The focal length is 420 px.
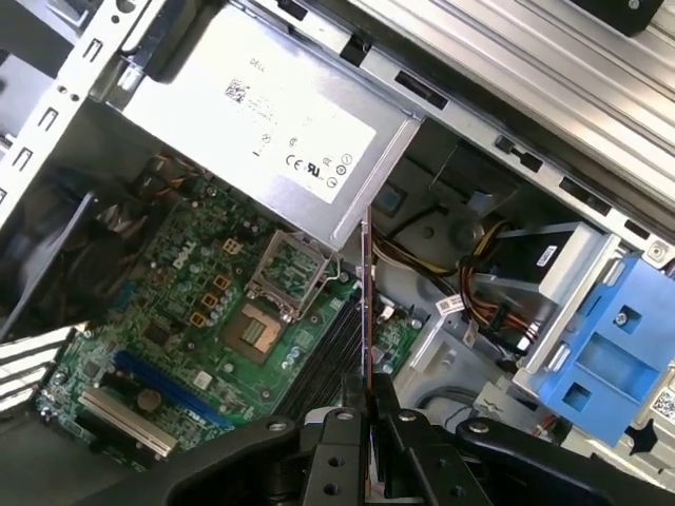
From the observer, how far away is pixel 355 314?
0.343 meters

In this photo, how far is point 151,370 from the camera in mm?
348

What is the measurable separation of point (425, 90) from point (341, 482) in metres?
0.172

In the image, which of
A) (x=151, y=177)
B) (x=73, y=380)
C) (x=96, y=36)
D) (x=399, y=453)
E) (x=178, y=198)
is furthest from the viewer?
(x=73, y=380)

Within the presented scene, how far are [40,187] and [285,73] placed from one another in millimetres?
135

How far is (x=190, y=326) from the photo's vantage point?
351 mm

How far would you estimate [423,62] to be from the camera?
0.190 meters

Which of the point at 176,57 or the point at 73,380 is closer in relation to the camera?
the point at 176,57

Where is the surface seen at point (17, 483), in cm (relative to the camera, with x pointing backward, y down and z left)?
(-29.1, 15.9, 22.6)

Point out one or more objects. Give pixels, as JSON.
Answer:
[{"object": "ram", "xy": [366, 306]}]

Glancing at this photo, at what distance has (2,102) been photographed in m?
0.353

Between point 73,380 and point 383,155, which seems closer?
point 383,155

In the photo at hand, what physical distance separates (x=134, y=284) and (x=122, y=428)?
118 mm

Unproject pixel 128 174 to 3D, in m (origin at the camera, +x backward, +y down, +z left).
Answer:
(-0.271, -0.054, 0.138)

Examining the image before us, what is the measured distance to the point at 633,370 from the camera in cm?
19.9

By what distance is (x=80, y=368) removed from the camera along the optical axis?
354 millimetres

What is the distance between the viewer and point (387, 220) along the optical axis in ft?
1.170

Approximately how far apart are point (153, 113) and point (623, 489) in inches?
8.93
